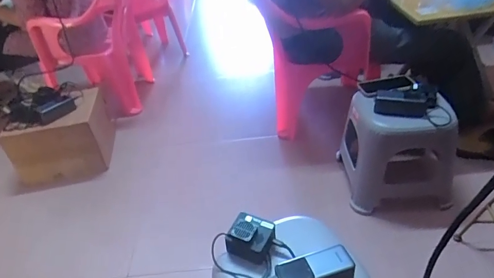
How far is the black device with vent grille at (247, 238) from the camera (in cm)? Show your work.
Edges: (229, 229), (271, 245)
True size ≈ 8.7 cm
Size in the image = √((271 - 229)² + (245 - 229)²) = 45 px
Focal length ≈ 370 px
Distance from the camera = focal length · true size / size in the image = 370 · 8.7 / 45 = 71.5 cm
